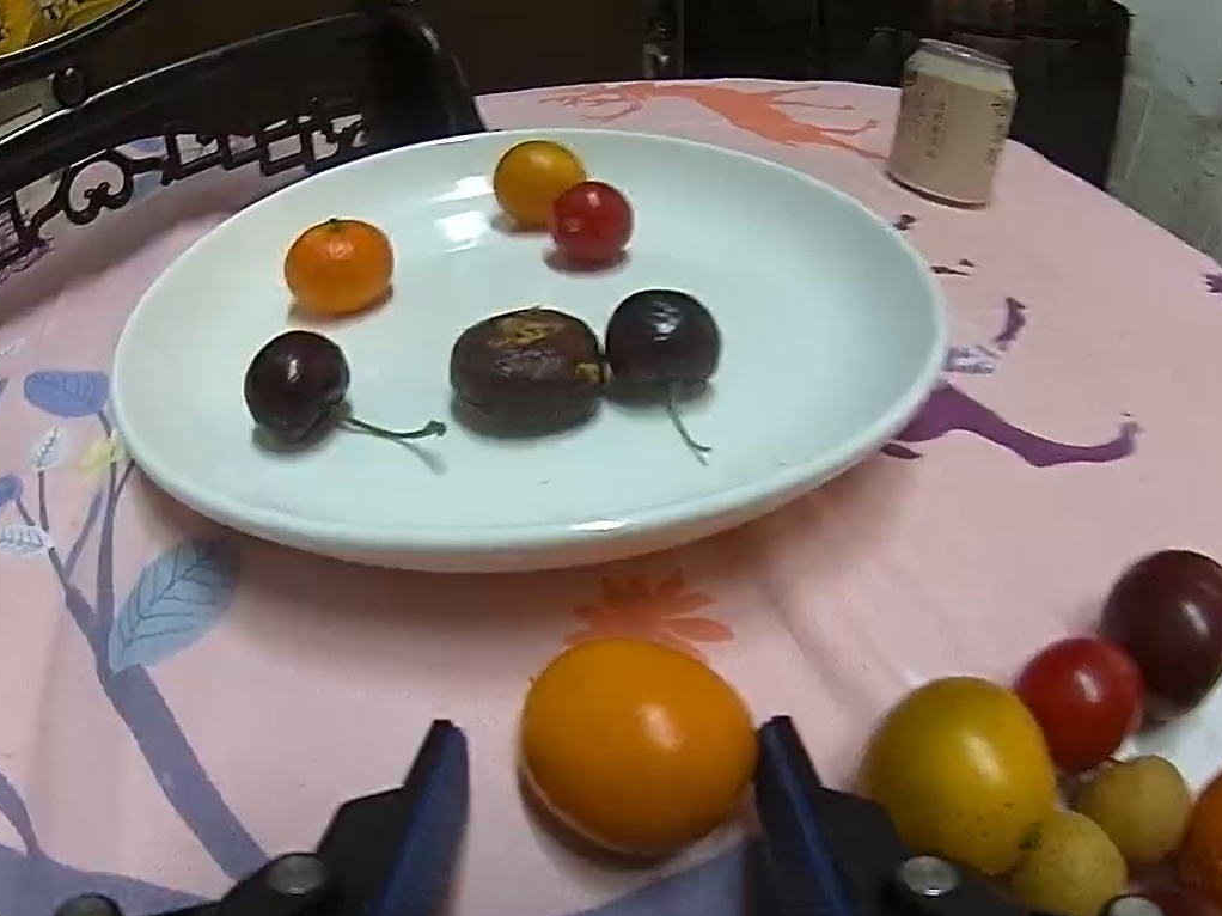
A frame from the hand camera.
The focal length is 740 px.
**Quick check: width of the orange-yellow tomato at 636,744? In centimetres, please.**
3.9 cm.

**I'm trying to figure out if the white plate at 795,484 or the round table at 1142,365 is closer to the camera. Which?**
The white plate.

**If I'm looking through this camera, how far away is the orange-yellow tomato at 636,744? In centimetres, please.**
10.8 cm.

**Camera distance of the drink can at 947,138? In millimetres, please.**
322 mm.

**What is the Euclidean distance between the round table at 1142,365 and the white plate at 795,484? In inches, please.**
9.1 in.

